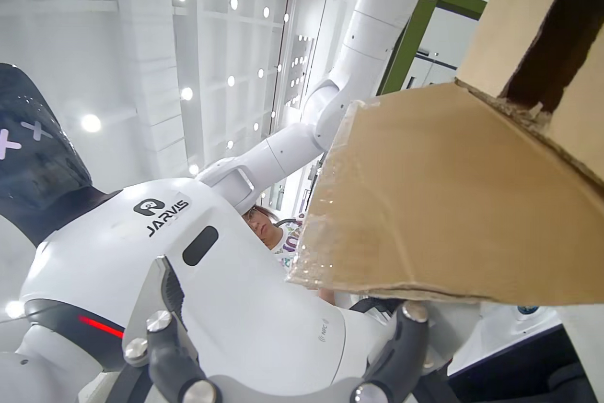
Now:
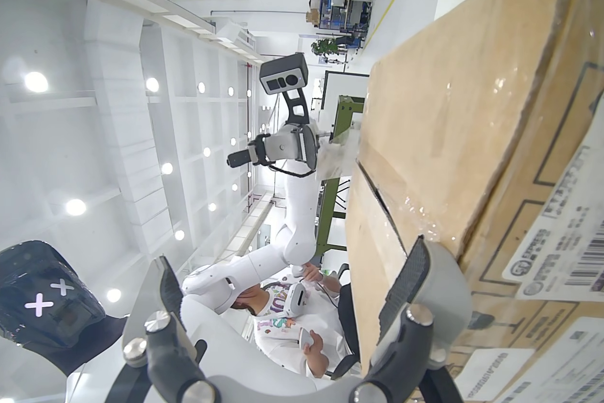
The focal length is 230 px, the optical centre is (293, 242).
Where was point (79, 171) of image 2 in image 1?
[95, 83]
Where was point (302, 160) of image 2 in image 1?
out of view
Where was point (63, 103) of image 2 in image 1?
[84, 5]
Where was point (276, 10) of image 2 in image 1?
out of view
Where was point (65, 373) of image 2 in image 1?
[34, 244]
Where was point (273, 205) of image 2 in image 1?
hidden
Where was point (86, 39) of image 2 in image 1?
out of view
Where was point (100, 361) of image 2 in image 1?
[73, 227]
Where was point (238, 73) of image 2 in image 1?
out of view
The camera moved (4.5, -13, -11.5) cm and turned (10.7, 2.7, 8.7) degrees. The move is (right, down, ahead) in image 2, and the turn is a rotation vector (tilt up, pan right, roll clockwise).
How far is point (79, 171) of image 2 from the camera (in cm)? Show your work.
Same point in image 1: (95, 83)
Lens distortion: too large to triangulate
Estimated depth ≈ 317.6 cm
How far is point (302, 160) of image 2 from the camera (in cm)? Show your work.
Same point in image 1: out of view, so can't triangulate
Estimated depth ≈ 36.1 cm
